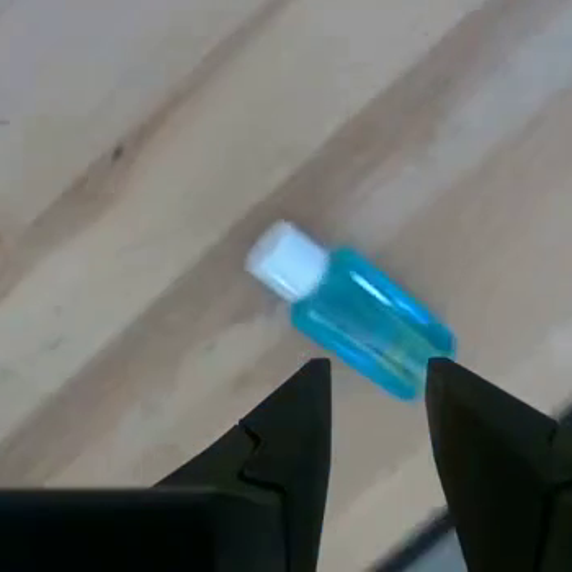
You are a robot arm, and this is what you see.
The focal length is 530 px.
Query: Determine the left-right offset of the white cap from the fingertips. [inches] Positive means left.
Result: 1.0
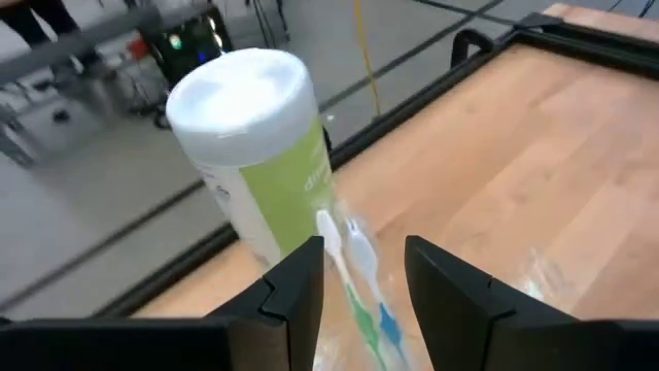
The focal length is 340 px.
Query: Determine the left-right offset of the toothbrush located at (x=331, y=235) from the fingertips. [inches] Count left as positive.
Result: 0.4
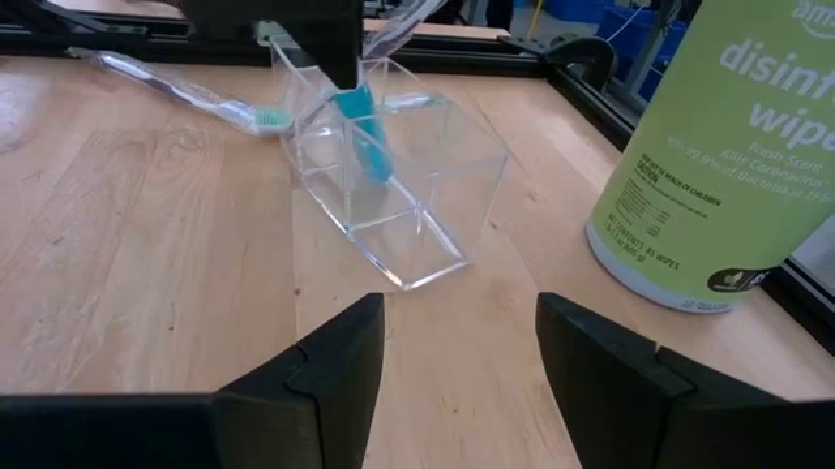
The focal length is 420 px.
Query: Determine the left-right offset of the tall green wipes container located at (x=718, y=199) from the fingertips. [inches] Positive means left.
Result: -5.3
